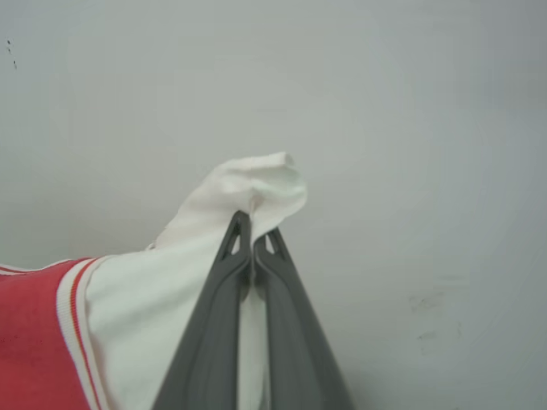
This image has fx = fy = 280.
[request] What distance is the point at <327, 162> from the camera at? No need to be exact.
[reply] 16 inches
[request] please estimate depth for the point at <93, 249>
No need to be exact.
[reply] 18 inches
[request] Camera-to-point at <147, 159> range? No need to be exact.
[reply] 16 inches
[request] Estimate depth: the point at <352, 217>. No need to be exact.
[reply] 18 inches
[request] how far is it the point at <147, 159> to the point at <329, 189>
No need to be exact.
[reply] 11 inches
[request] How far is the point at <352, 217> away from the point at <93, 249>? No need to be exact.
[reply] 17 inches
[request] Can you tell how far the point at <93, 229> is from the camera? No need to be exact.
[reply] 17 inches
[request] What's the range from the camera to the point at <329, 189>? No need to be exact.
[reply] 17 inches
